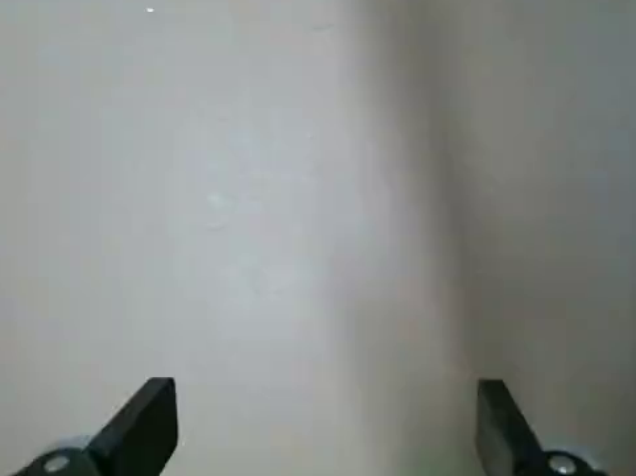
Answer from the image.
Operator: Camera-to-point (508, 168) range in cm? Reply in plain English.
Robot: Seen from the camera, point (508, 168) lies at a depth of 47.7 cm.
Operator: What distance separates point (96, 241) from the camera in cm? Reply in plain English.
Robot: The estimated depth of point (96, 241) from the camera is 52.9 cm.
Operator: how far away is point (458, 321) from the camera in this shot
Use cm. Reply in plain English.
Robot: Judging by eye, point (458, 321) is 53.6 cm from the camera.
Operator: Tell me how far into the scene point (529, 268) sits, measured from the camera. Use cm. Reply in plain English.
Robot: Point (529, 268) lies at roughly 51.0 cm from the camera.
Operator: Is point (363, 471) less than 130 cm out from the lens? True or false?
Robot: True.
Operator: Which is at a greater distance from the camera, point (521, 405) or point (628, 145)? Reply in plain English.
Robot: Out of point (521, 405) and point (628, 145), the one further from the camera is point (521, 405).
